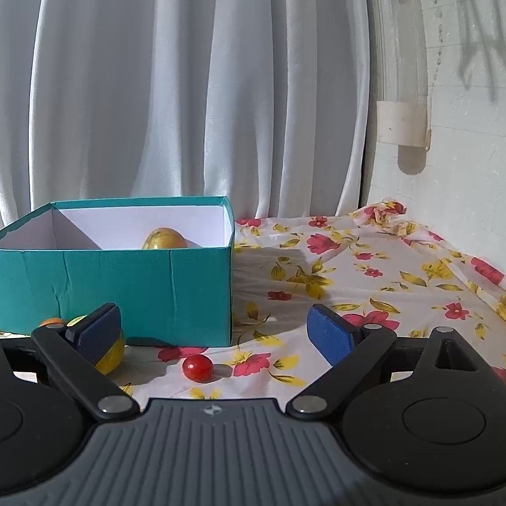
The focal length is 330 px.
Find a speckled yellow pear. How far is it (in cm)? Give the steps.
Location: (165, 237)
Edge pixels: (146, 238), (184, 238)
Span in pixels = 184 - 146 = 38 px
True span ≈ 5.3 cm
Distance = focal length · true span / span in pixels = 330 · 5.3 / 38 = 46.0 cm
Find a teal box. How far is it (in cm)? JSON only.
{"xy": [69, 257], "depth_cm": 29.0}
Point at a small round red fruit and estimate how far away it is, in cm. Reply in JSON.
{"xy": [197, 367], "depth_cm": 27.2}
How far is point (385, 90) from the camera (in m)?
0.543
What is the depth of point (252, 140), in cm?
63.1
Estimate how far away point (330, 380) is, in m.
0.064
